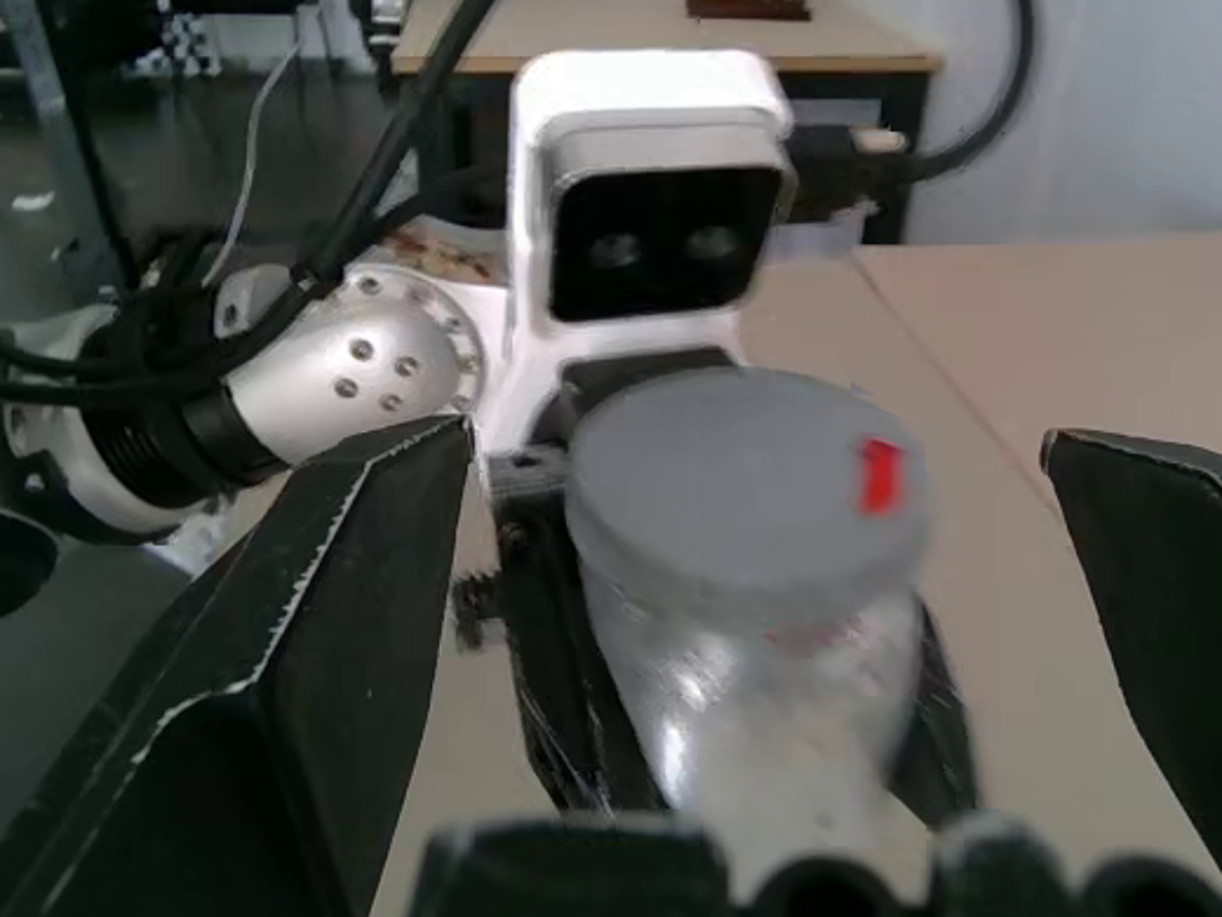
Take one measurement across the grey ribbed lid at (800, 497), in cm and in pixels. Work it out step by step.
Real size ≈ 4.3 cm
Edges: (567, 497), (927, 497)
Apparent size = 927 - 567 = 360 px
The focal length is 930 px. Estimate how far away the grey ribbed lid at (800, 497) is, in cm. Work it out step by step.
Depth = focal length × real size / apparent size = 930 × 4.3 / 360 = 11.1 cm
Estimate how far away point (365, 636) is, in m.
0.070
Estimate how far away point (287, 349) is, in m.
0.238
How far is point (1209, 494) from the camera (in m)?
0.076
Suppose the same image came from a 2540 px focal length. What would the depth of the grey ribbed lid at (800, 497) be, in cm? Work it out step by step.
Depth = focal length × real size / apparent size = 2540 × 4.3 / 360 = 30.3 cm
